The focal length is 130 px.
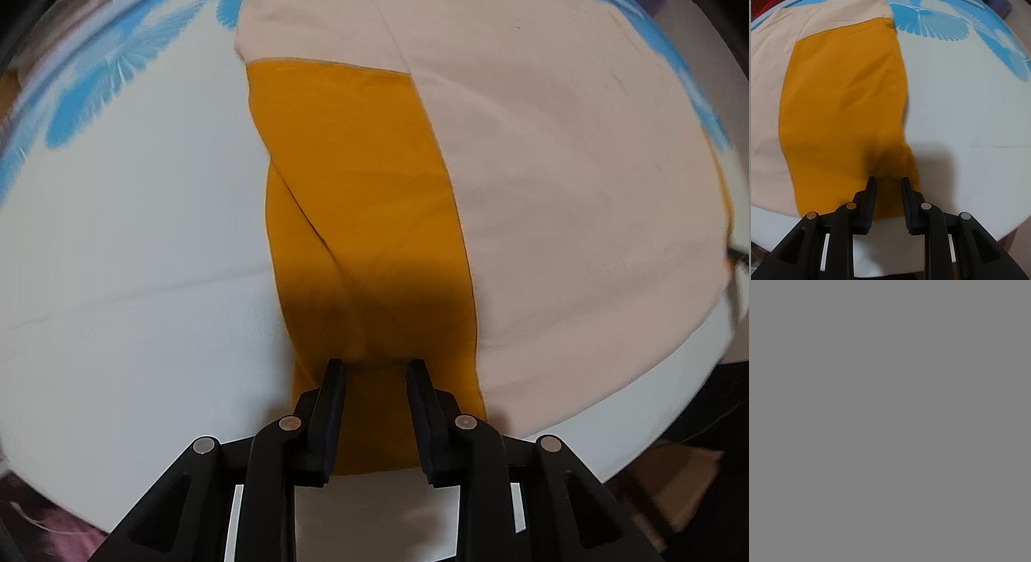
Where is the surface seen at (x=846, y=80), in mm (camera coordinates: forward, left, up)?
(116, 43, 58)

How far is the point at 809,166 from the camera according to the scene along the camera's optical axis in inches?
4.14

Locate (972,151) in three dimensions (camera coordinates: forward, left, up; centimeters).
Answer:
(15.0, -10.6, -1.4)

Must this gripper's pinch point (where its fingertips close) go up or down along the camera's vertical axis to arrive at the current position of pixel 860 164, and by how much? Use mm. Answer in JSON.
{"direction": "up", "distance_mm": 21}

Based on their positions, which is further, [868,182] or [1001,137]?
[1001,137]

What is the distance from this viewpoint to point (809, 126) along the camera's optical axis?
0.343 ft

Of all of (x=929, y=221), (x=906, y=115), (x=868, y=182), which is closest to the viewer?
(x=929, y=221)

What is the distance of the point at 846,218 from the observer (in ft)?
0.200

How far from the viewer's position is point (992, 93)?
169 millimetres

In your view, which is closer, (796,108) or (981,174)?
(796,108)

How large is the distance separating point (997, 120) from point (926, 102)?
0.431 feet

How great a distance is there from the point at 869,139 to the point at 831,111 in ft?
0.142

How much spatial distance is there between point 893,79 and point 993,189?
0.206 metres

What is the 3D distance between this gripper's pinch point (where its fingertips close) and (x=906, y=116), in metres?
0.072

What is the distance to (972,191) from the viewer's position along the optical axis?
143mm

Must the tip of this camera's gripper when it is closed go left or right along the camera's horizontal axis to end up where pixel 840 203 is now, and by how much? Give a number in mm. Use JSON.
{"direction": "left", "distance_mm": 47}

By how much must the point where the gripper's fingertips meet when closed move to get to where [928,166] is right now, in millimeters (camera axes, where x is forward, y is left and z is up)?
(13, -42, 13)

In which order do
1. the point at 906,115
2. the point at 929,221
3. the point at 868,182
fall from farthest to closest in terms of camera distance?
the point at 906,115
the point at 868,182
the point at 929,221

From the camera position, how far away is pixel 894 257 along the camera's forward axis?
0.123 m

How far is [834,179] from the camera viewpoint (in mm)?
109

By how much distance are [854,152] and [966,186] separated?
0.141 metres

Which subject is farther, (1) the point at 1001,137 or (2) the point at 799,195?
(1) the point at 1001,137

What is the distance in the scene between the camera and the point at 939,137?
147mm

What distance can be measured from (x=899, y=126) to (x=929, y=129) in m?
0.042

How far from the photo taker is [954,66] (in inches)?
6.59

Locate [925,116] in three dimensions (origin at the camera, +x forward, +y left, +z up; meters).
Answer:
(0.149, -0.039, 0.027)

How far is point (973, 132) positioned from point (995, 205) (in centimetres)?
12.8
